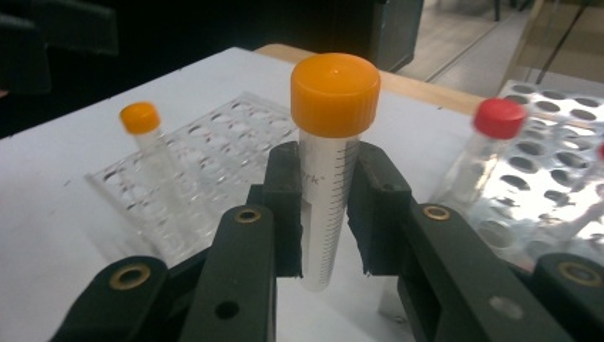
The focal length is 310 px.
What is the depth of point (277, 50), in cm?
62.6
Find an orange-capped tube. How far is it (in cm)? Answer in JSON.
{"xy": [334, 77], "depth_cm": 6.2}
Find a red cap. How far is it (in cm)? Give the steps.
Pixel: (500, 117)
Opposite edges: (491, 137), (506, 100)
Size in pixels = sqrt((506 - 491)^2 + (137 - 100)^2) = 40 px
Physical size: about 2.0 cm
Distance = focal length * physical size / size in pixels = 310 * 2.0 / 40 = 15.5 cm
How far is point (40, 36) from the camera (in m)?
0.103
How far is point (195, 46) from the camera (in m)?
1.004
